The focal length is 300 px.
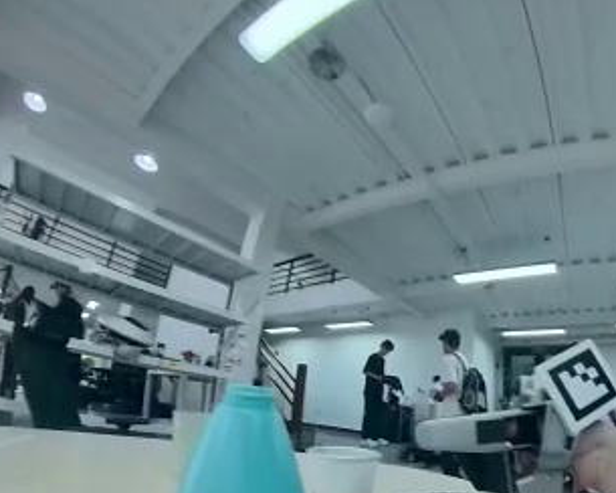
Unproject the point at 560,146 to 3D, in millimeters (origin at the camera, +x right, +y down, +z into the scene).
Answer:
(1774, -925, 1858)

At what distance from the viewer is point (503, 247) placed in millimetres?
3166

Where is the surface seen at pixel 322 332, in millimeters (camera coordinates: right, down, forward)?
(218, 1630, 5926)

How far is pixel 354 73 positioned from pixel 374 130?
0.511 metres

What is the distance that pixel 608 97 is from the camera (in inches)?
55.19

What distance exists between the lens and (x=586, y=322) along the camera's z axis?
3531mm

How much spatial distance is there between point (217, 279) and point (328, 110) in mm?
1735

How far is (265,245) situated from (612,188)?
130.13 inches

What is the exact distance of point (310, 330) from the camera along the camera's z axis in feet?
20.164

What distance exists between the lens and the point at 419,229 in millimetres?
3405

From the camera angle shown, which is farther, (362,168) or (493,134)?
(362,168)

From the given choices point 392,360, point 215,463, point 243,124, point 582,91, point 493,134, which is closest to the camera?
point 215,463

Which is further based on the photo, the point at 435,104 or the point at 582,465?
the point at 435,104

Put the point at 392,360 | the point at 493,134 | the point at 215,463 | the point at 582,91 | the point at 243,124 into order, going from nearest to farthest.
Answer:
the point at 215,463, the point at 582,91, the point at 493,134, the point at 243,124, the point at 392,360

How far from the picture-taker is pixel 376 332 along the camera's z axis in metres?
5.261

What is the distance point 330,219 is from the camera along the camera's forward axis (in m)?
3.415

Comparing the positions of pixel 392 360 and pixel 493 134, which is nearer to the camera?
pixel 493 134

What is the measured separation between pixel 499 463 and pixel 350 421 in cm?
541.0

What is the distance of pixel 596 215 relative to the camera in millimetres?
2176

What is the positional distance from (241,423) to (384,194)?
2.949m

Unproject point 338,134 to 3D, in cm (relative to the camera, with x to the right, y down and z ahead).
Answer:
(20.6, -91.5, 262.0)

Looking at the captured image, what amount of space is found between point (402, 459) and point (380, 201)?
395.8 cm

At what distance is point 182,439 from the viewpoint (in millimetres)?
435
